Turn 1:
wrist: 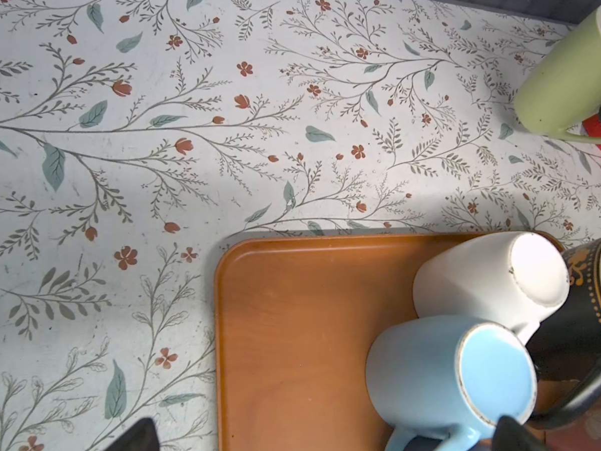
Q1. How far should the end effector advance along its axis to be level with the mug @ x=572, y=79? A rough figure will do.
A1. 31 cm

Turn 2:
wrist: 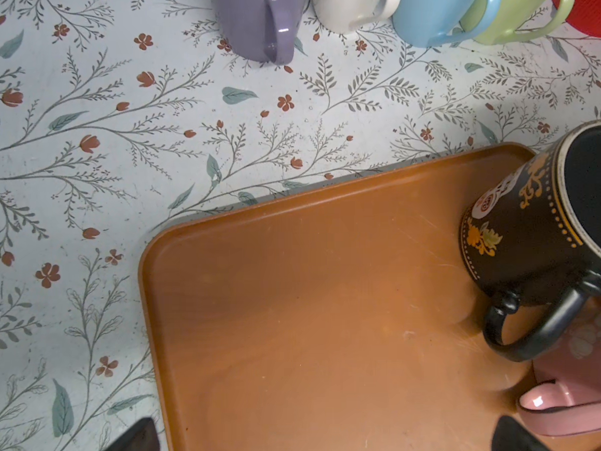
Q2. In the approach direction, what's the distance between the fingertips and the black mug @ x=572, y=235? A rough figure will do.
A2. 12 cm

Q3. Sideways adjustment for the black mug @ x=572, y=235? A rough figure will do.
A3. right by 15 cm

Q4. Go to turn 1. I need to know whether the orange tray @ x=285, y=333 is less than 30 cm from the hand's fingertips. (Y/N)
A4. Y

